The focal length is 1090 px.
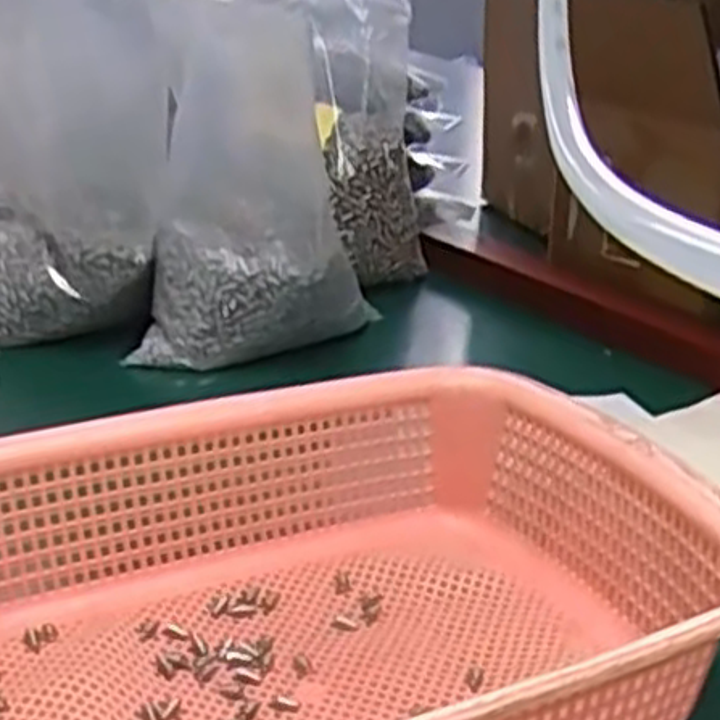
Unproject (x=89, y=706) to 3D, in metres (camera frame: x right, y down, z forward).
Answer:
(-0.100, 0.127, 0.395)

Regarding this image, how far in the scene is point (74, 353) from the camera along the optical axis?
0.73 metres

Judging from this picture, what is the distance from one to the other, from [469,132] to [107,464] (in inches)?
24.29

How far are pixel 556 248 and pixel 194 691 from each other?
1.703 ft

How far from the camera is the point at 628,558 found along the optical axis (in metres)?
0.43

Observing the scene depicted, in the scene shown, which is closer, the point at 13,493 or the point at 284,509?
the point at 13,493

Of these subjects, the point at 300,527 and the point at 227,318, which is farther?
the point at 227,318

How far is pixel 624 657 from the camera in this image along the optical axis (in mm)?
309

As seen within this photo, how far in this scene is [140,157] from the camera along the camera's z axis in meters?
0.83

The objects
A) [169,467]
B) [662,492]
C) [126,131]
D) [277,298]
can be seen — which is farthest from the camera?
[126,131]

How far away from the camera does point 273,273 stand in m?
0.67

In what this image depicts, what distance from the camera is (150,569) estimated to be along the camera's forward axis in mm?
469

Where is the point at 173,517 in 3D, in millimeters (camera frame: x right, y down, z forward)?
(-80, 68, 468)

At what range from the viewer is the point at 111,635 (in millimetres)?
435

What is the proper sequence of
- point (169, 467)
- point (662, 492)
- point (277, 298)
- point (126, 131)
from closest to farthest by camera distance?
point (662, 492), point (169, 467), point (277, 298), point (126, 131)

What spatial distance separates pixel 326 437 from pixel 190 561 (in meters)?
0.08

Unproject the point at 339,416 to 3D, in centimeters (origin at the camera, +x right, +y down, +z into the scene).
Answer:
(-0.9, 2.6, 49.2)

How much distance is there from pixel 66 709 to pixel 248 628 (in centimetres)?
8.3

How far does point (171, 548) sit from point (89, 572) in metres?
0.04

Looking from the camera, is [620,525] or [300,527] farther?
[300,527]

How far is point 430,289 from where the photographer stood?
87.3 centimetres

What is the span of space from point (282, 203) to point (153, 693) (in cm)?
40.3

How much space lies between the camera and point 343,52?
854mm
